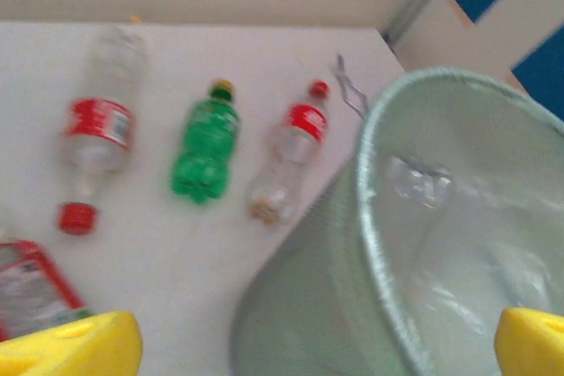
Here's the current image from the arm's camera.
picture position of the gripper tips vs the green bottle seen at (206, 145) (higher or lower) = Lower.
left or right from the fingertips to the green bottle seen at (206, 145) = Left.
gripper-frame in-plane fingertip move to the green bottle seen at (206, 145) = Left by 11.4 cm, down by 7.0 cm.
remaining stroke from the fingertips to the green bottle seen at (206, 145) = 31.9 cm.
